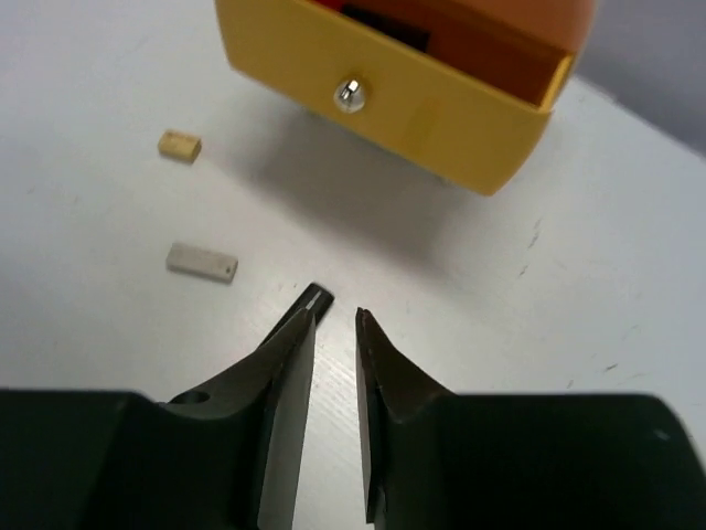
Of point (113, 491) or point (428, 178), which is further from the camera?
point (428, 178)

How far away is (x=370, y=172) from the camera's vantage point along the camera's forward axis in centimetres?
41.5

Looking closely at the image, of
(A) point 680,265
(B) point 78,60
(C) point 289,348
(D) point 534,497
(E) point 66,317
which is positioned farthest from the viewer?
(B) point 78,60

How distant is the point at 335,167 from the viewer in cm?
41.4

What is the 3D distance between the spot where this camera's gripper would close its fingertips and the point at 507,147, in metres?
0.171

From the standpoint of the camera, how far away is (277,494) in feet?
0.319

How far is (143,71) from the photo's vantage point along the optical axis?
44.0 centimetres

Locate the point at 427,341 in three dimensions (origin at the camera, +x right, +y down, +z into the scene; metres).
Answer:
(0.060, 0.057, 0.352)

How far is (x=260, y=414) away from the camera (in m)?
0.079

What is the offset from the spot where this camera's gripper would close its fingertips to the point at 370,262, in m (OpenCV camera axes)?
(0.021, -0.025, 0.226)

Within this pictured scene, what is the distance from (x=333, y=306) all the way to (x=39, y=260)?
0.792 ft

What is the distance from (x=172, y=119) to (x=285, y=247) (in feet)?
0.587

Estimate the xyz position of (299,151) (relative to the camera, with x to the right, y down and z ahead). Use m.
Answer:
(-0.052, -0.115, 0.417)

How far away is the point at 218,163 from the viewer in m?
0.402

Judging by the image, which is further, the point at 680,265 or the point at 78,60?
the point at 78,60

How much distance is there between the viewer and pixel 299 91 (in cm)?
30.3

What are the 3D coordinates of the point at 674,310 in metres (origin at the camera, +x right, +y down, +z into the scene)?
(0.292, 0.036, 0.389)

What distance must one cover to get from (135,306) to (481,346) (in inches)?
11.01

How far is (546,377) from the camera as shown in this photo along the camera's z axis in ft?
1.146

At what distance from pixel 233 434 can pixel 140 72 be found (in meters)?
0.485

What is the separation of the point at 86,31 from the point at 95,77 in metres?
0.070

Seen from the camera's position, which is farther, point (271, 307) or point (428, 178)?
point (428, 178)

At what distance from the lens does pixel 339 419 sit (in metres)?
0.319

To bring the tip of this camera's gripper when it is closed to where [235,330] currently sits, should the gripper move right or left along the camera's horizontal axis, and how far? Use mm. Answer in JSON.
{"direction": "left", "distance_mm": 86}

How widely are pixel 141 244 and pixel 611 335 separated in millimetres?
409

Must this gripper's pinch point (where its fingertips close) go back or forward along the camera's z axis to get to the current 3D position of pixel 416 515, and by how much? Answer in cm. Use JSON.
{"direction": "back", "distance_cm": 9.1}

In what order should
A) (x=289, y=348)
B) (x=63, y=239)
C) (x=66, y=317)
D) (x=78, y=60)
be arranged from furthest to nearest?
(x=78, y=60), (x=63, y=239), (x=66, y=317), (x=289, y=348)
